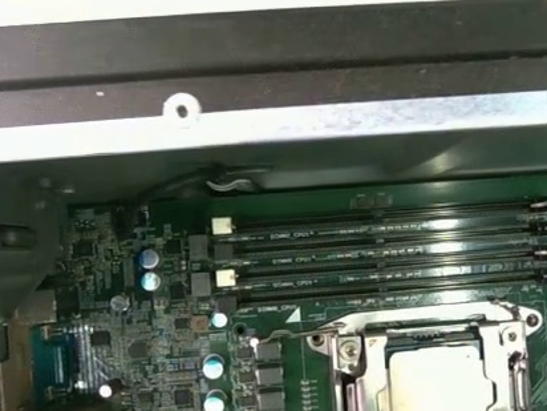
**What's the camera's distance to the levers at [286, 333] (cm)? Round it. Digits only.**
22

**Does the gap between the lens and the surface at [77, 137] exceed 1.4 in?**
Yep

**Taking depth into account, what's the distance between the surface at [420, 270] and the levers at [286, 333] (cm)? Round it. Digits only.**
6

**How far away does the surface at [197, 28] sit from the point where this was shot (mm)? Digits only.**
74

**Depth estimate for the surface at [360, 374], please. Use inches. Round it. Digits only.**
8

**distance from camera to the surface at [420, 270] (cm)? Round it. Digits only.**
22

